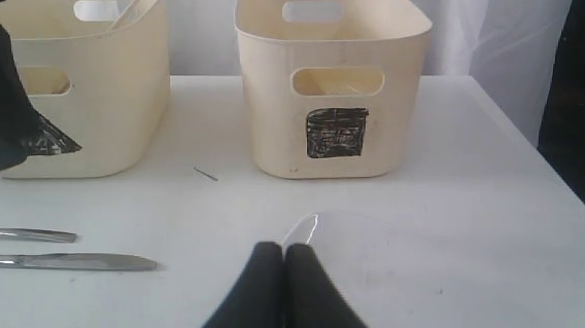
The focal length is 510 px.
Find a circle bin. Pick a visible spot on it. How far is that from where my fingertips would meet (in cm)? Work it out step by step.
Where the fingertips would meet: pixel (278, 276), depth ≈ 12.0 cm
Circle bin: pixel (331, 85), depth ≈ 51.3 cm
Forward = object depth − fingertip depth = 51.3 − 12.0 = 39.3 cm
Right of the fingertips ≈ 5.1 cm
Down from the fingertips ≈ -8.9 cm
Distance = √(forward² + right² + down²) = √(39.3² + 5.1² + (-8.9)²) = 40.6 cm
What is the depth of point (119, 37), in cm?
42.5
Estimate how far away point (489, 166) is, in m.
0.49
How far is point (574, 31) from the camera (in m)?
0.85
